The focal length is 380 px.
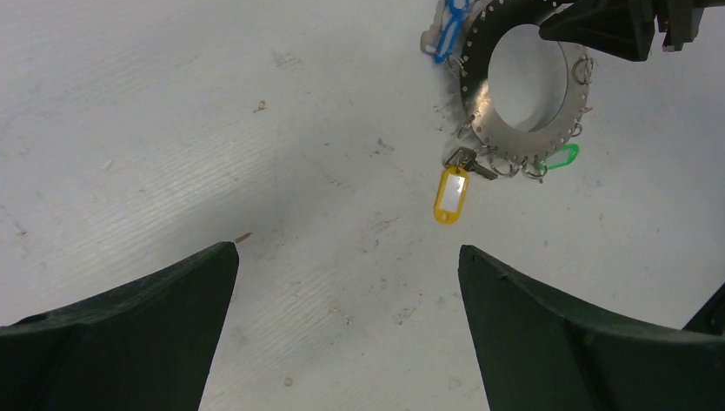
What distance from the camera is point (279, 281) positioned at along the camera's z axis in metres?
0.268

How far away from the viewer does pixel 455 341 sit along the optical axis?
32.0cm

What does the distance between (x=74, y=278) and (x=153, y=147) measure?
9.2 centimetres

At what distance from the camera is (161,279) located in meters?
0.101

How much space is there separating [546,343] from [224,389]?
242 millimetres

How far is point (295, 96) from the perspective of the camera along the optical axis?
0.897 ft

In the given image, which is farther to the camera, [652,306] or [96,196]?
[652,306]

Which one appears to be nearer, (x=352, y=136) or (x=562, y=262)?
(x=352, y=136)

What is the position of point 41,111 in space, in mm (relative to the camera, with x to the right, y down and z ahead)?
(-191, -55, 220)

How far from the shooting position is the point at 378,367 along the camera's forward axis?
0.295 meters

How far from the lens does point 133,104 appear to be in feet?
0.776

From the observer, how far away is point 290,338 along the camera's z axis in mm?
271

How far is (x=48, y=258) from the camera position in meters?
0.220

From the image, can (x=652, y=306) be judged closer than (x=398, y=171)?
No

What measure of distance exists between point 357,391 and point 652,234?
1.184 feet

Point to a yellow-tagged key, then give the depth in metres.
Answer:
(451, 195), 0.318 metres

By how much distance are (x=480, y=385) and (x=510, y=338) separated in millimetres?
271

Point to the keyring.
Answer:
(480, 99)

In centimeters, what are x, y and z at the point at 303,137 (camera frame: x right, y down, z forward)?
(-4.3, -5.0, 27.5)

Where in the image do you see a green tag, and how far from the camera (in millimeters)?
(562, 157), 363 millimeters
